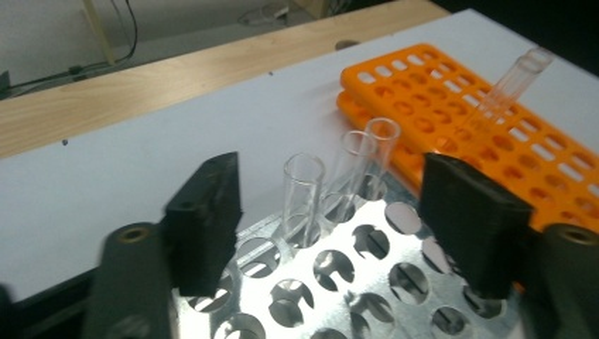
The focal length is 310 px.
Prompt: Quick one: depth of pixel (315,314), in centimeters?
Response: 12.1 centimeters.

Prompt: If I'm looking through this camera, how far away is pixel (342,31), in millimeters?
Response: 453 millimeters.

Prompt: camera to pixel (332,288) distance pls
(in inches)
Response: 5.0 inches.

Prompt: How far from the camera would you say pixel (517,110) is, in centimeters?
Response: 26.5 centimeters.

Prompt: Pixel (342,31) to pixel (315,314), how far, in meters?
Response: 0.426 meters.

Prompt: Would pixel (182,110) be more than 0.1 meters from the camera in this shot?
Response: Yes.

